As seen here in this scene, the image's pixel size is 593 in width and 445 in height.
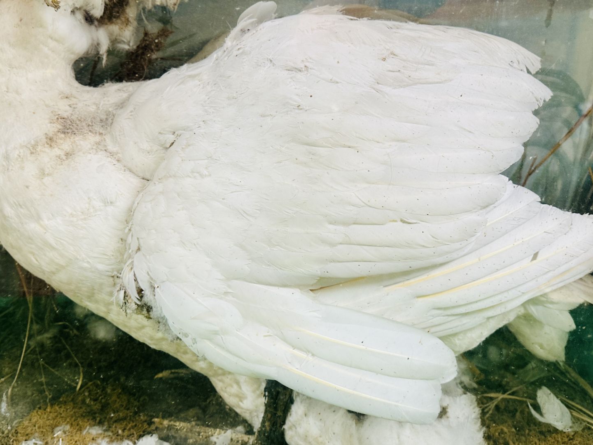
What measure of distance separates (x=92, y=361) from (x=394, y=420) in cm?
70

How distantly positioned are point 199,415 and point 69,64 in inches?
32.5

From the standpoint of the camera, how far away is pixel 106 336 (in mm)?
1076

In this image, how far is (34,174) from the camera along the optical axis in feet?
2.68

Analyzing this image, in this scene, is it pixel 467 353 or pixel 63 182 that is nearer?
pixel 63 182

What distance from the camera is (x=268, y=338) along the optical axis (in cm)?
75

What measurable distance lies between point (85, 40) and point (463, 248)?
82 cm

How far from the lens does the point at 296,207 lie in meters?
0.72

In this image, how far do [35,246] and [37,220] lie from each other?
0.19 feet

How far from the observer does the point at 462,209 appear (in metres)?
0.73

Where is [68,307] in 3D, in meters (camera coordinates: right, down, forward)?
(-0.55, 0.21, 1.08)

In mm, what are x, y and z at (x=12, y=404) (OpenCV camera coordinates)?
(-652, 416, 1016)

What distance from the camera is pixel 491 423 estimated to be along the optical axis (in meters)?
1.02

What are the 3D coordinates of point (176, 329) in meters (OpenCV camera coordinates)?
(-0.20, 0.18, 0.77)

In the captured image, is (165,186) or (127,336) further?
(127,336)

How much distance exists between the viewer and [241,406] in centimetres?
103

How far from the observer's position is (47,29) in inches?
33.5

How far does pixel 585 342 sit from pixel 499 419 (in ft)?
0.81

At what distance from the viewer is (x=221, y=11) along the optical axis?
1.00 metres

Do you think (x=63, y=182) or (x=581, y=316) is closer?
(x=63, y=182)

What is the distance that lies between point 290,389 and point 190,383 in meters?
0.26
